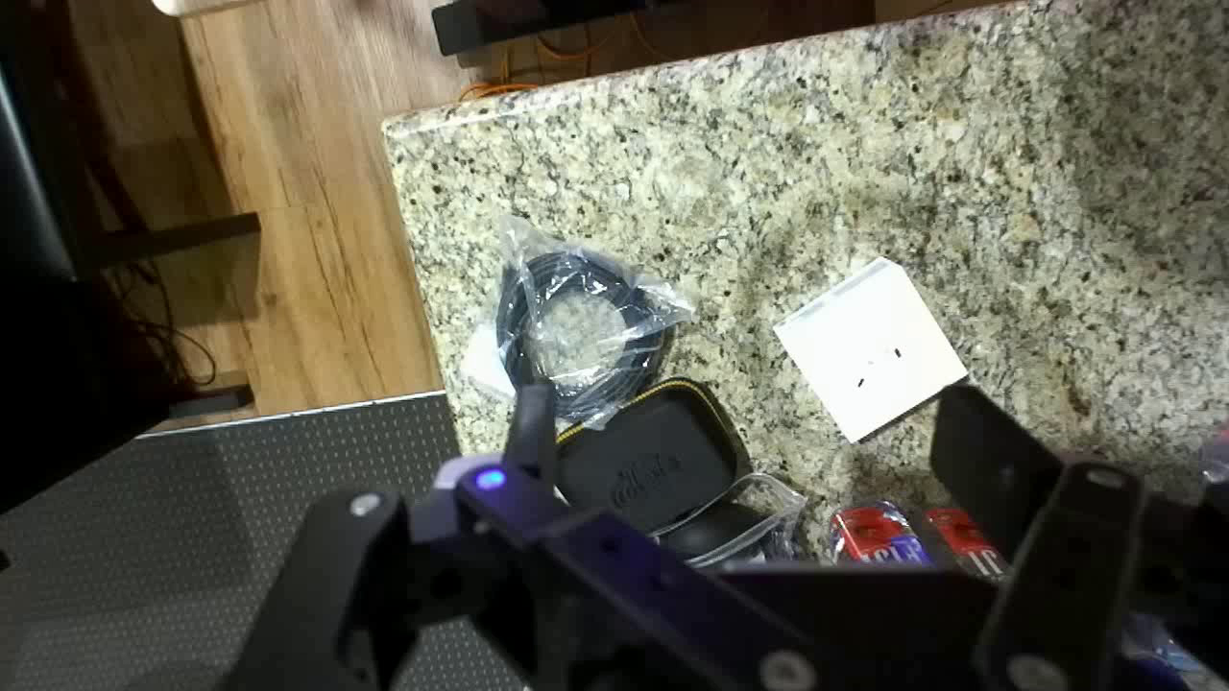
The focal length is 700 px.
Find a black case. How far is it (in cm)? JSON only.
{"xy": [657, 461], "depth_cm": 53.6}
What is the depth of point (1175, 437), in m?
0.57
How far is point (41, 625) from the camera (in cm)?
177.3
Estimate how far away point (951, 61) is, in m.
0.50
